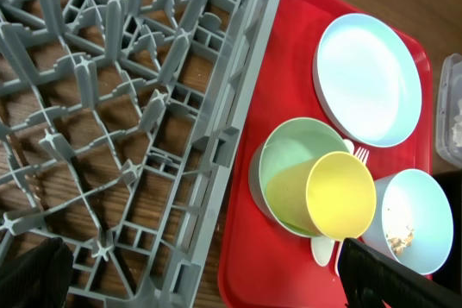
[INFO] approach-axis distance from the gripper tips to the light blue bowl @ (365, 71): 13in
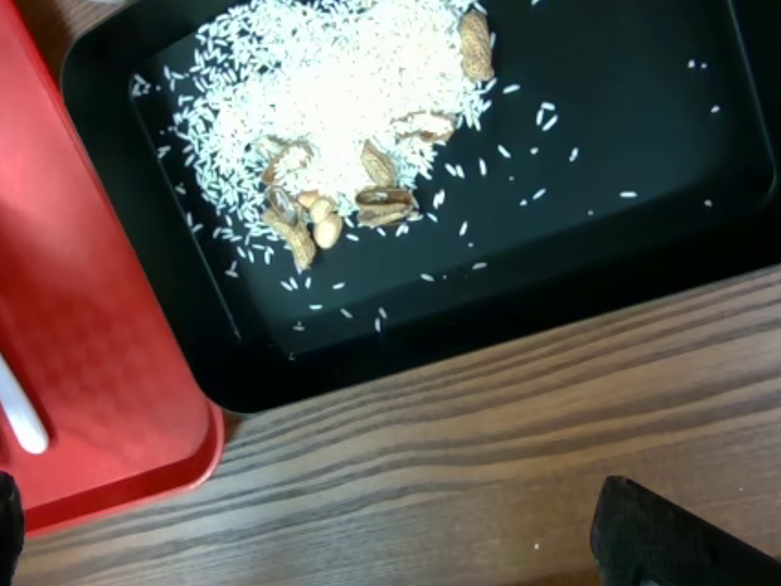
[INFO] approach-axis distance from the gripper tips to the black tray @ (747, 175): 6in
